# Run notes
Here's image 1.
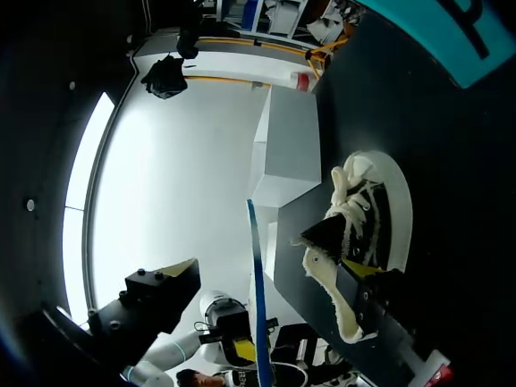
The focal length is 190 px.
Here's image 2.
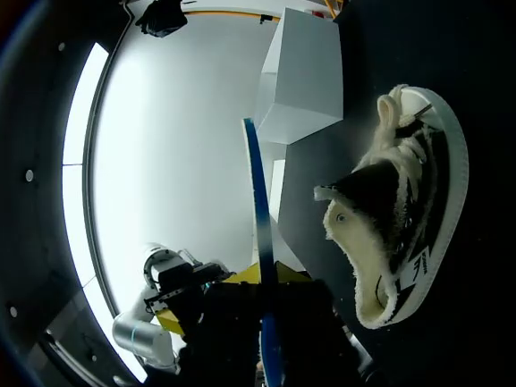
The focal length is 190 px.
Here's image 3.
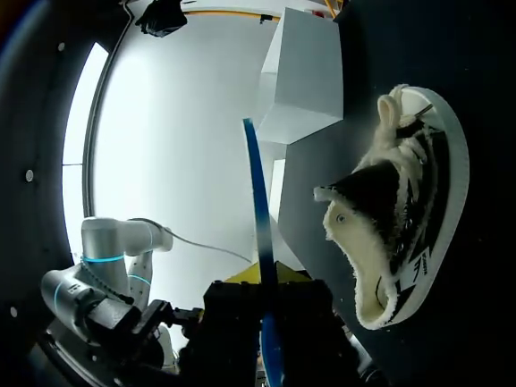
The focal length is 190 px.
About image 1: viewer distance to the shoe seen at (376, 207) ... 17.5 cm
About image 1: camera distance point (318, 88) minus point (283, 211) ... -25.0 cm
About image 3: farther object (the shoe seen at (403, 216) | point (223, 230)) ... Point (223, 230)
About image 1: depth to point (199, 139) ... 174.0 cm
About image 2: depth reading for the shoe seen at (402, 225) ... 9.1 cm
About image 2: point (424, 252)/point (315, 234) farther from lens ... Point (315, 234)
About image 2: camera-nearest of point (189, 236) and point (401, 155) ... Point (401, 155)
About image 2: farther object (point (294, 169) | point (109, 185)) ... Point (109, 185)
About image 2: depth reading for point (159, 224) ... 152.6 cm
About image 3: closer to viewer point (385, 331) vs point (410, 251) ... Point (410, 251)
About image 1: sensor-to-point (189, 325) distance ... 133.5 cm
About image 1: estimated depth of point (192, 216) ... 159.2 cm
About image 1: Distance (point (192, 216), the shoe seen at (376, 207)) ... 159.5 cm
